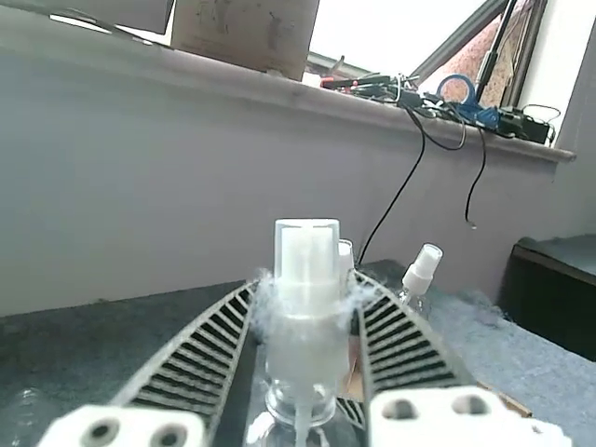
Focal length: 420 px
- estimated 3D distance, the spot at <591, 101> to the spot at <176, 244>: 134.8 centimeters
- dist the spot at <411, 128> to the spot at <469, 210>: 36.8 centimeters
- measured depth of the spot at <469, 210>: 96.7 centimeters
